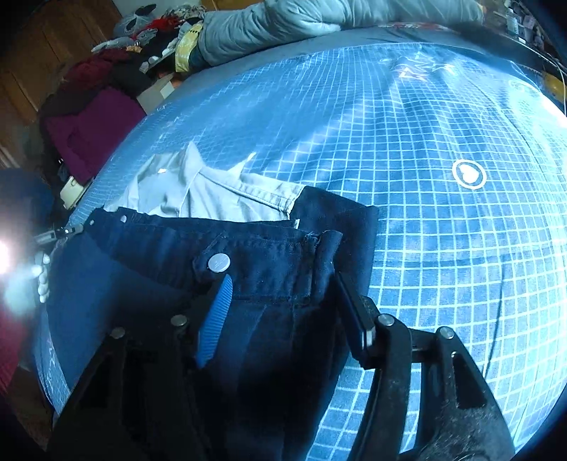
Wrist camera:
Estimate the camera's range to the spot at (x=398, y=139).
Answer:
Close to 8.1 inches.
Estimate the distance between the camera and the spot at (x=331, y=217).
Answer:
6.3 inches or so.
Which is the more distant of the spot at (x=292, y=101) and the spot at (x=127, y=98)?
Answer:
The farther one is the spot at (x=127, y=98).
